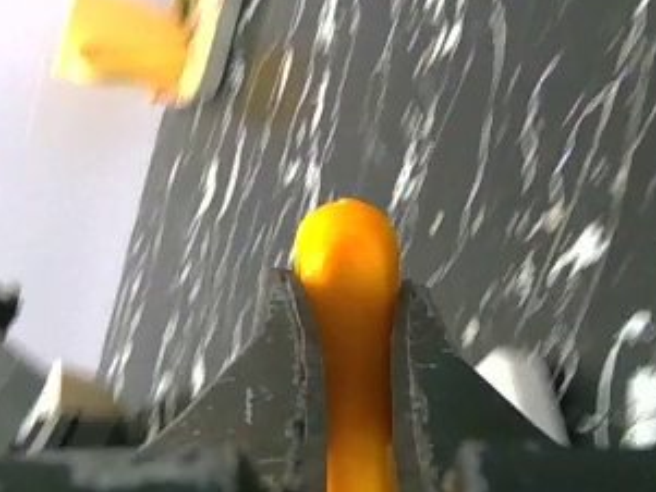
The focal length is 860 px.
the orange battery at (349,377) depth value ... 12.8 centimeters
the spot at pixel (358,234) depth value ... 12.6 centimeters
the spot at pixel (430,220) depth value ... 30.7 centimeters
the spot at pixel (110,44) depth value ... 72.0 centimeters
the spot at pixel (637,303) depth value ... 20.6 centimeters
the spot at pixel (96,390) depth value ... 62.7 centimeters
